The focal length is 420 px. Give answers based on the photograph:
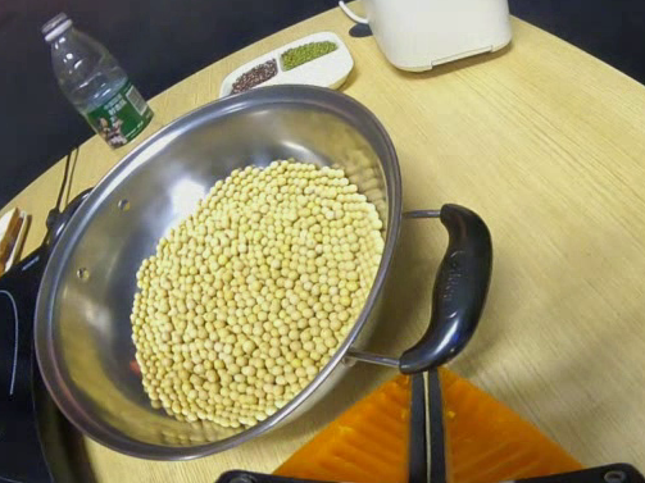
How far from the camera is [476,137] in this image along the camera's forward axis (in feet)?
0.84

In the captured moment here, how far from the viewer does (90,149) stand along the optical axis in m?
0.59

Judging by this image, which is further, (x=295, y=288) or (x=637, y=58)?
(x=637, y=58)

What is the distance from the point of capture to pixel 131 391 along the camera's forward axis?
225mm

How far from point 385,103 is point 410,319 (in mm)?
219

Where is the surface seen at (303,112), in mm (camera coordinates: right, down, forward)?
(-15, -93, 252)

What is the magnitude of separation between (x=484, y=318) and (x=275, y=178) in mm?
171

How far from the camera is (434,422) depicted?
10.1 cm

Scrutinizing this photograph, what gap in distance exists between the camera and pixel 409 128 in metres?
0.29

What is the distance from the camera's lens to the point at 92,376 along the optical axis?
222mm

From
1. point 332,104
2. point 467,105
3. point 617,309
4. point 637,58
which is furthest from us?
point 637,58

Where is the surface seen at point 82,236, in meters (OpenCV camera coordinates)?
(-0.187, 0.002, 0.280)

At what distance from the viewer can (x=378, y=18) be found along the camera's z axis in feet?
0.97

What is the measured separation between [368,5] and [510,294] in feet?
1.06

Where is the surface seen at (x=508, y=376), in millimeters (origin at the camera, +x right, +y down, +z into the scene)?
(76, 69, 157)

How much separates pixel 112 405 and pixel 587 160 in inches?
12.73

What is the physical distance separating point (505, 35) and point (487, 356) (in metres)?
0.29

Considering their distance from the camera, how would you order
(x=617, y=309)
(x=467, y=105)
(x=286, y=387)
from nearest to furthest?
(x=617, y=309) < (x=286, y=387) < (x=467, y=105)

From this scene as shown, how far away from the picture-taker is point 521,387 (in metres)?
0.15

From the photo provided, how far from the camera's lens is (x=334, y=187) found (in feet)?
0.82

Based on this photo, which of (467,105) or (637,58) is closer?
(467,105)

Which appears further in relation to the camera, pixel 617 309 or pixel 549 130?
pixel 549 130

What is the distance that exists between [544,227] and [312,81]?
0.28 metres
